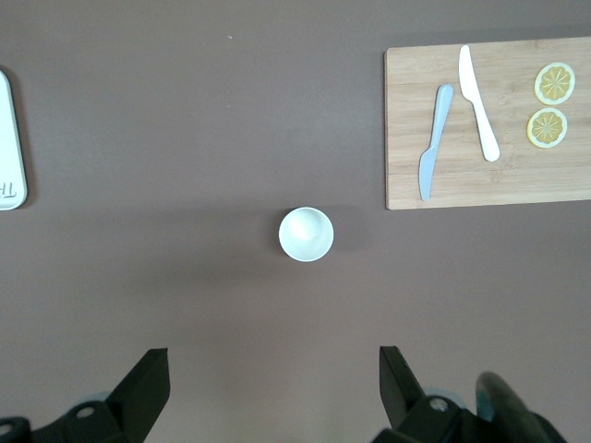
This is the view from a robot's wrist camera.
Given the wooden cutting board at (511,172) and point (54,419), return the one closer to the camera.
wooden cutting board at (511,172)
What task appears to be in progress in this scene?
A gripper appears to be positioned to handle items on a tabletop, although the exact task is not clear.
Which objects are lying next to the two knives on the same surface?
Two lemon slices.
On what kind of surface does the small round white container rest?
It rests on a plain, smooth grey surface that resembles a tabletop.
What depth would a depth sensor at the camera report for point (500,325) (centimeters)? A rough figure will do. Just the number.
60
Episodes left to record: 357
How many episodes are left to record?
There are 357 episodes left to record.
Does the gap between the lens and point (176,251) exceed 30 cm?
Yes.
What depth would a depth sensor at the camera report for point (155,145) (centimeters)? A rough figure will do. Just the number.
55
